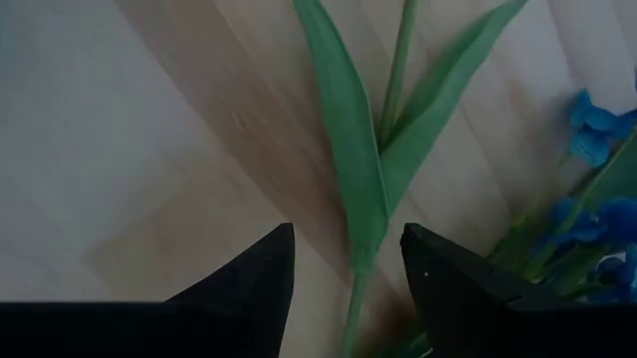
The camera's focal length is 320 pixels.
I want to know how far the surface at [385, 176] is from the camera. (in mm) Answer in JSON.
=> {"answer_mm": 120}
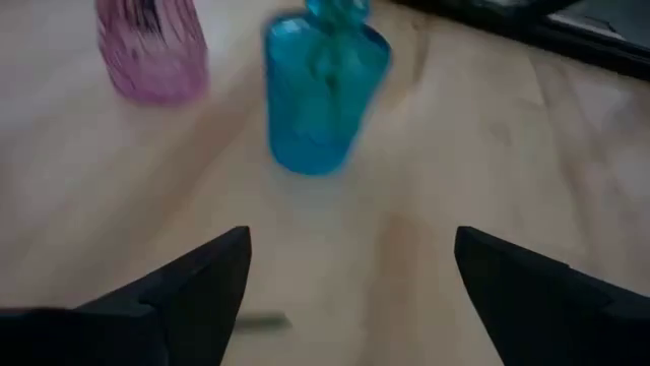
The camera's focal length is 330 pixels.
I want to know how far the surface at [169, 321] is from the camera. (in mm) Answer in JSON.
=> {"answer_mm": 62}
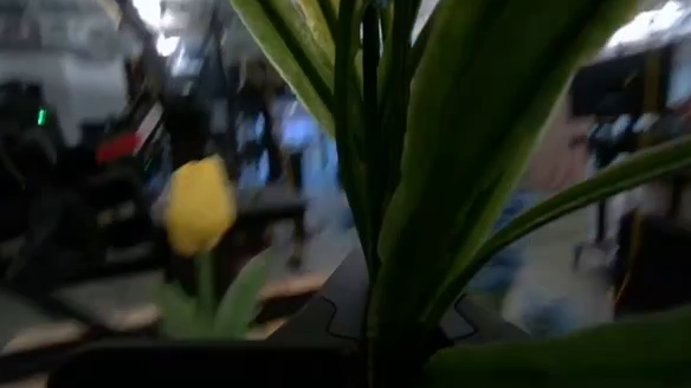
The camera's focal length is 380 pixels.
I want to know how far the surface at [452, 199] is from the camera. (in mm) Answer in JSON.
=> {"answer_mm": 71}
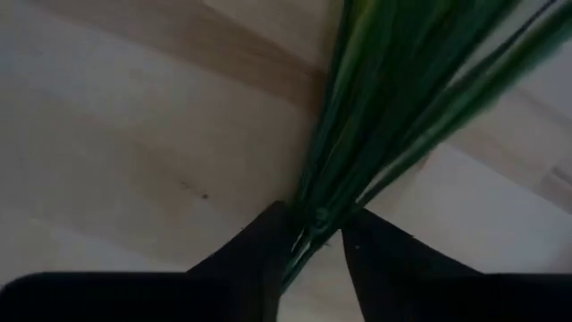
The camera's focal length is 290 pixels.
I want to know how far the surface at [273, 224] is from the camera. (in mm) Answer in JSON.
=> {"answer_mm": 83}
